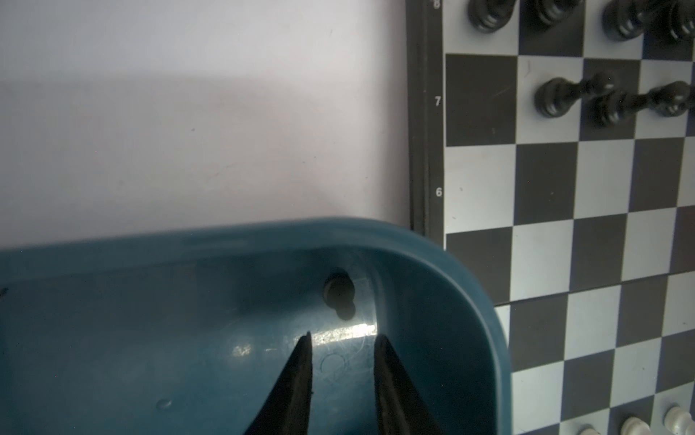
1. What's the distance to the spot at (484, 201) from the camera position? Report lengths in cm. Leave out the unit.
11.2
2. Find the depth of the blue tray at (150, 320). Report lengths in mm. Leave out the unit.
106
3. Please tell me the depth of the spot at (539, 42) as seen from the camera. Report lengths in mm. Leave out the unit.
108
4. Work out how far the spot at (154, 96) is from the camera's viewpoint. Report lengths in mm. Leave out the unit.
100
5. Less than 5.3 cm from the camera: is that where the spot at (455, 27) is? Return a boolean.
False
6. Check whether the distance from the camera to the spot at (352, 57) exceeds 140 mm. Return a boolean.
False
